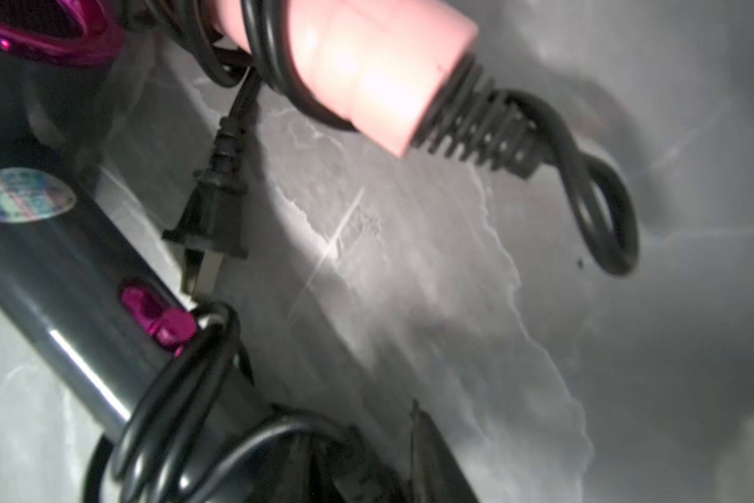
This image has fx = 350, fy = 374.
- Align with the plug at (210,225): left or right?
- Left, that's it.
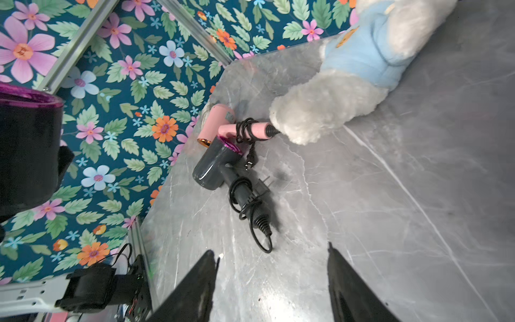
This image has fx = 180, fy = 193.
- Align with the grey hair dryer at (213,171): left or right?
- Left, that's it.
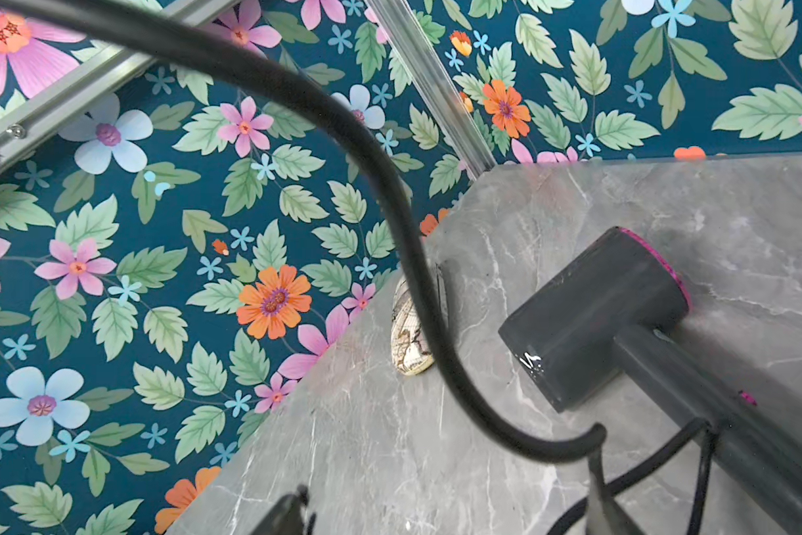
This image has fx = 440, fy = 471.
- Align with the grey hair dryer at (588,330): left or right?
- Right, that's it.
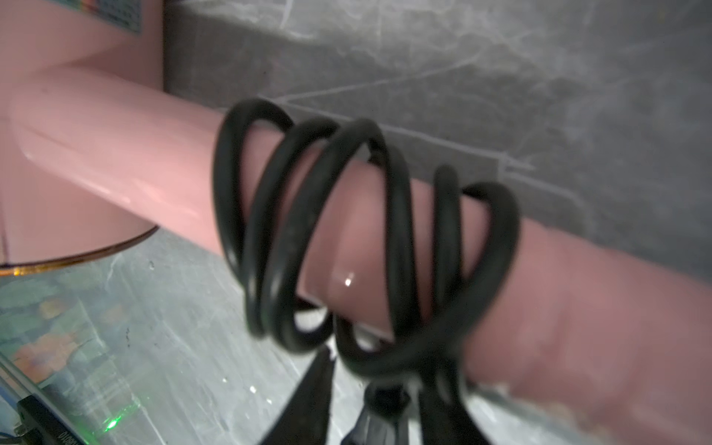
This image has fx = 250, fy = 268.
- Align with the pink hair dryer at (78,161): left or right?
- Left, that's it.
